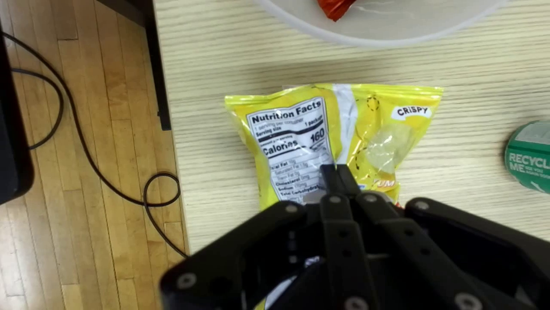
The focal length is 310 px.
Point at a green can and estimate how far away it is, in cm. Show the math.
Position in the image: (530, 157)
Edges: (526, 124), (526, 187)
Size in the image = 187 - 124 = 63 px
Real size ≈ 5.0 cm
Depth = focal length · real size / size in the image = 310 · 5.0 / 63 = 24.6 cm
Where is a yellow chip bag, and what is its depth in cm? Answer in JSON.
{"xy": [292, 124], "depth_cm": 16.5}
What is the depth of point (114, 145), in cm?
96.3
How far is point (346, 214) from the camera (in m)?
0.115
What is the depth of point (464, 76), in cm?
24.6
